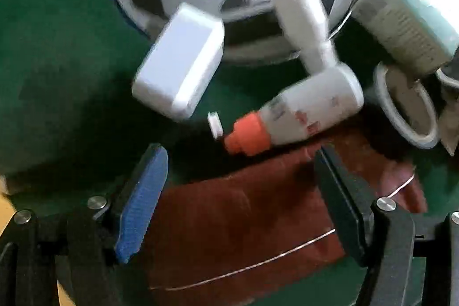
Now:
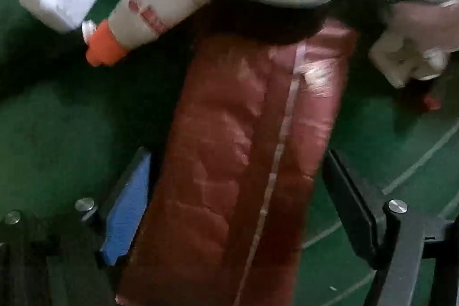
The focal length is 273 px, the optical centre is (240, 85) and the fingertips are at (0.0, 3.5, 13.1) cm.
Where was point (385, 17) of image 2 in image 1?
[446, 96]
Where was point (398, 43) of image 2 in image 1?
[457, 121]
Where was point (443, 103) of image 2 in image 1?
out of view
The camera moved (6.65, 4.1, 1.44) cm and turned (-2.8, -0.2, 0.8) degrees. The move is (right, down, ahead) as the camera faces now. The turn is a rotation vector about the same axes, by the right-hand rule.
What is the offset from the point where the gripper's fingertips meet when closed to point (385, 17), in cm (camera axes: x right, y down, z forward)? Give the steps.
Same point in image 1: (446, 96)
Lens distortion: too large to triangulate
Depth ≈ 14.5 cm
Right of the camera ≈ 8.8 cm
Down from the camera ≈ -4.1 cm
Offset = (right, down, depth) - fingertips = (8.8, -4.1, 14.5) - (0.0, 3.5, 13.1) = (8.8, -7.6, 1.4) cm
Between the fingers? no
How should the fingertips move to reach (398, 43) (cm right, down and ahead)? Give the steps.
Same point in image 1: (457, 121)
Lens distortion: too large to triangulate
Depth ≈ 13.9 cm
Right of the camera ≈ 9.2 cm
Down from the camera ≈ -2.4 cm
Offset = (right, down, depth) - fingertips = (9.2, -2.4, 13.9) - (0.0, 3.5, 13.1) = (9.2, -5.9, 0.8) cm
Between the fingers? no
